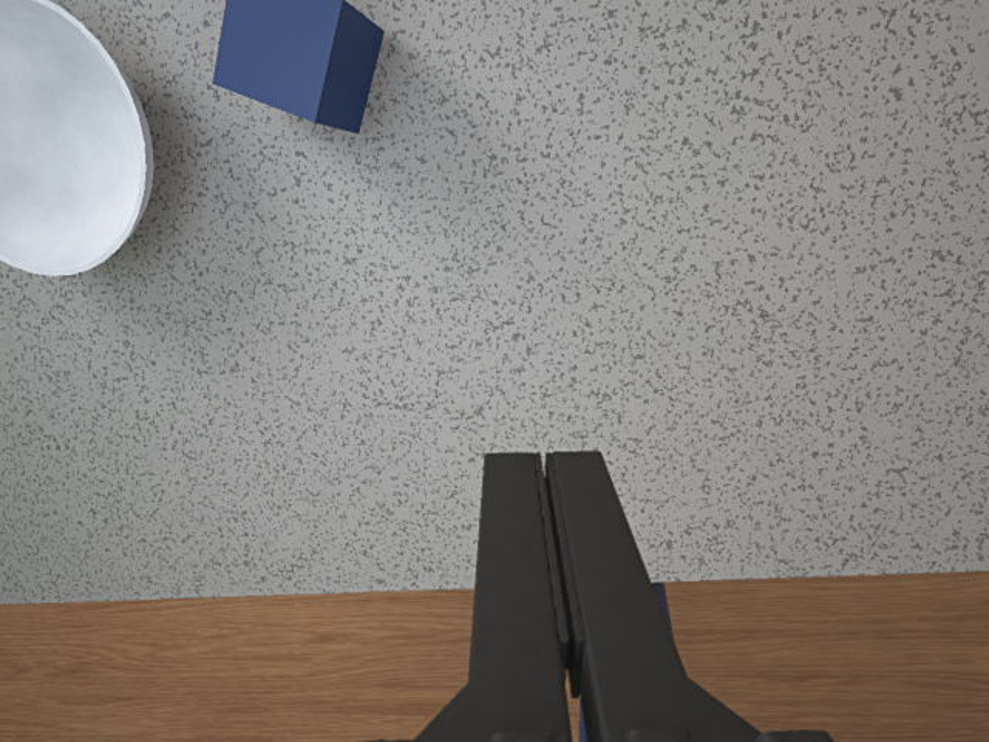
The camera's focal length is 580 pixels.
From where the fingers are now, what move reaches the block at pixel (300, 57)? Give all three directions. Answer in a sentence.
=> Travel 4in left, 3in up and 8in forward.
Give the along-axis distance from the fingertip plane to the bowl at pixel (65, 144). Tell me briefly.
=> 11in forward.
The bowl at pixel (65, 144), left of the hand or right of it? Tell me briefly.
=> Left.
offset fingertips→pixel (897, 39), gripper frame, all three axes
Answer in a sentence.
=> Move 7in right, 3in up and 8in forward.
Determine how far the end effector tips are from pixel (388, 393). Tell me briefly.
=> Looks like 10in.
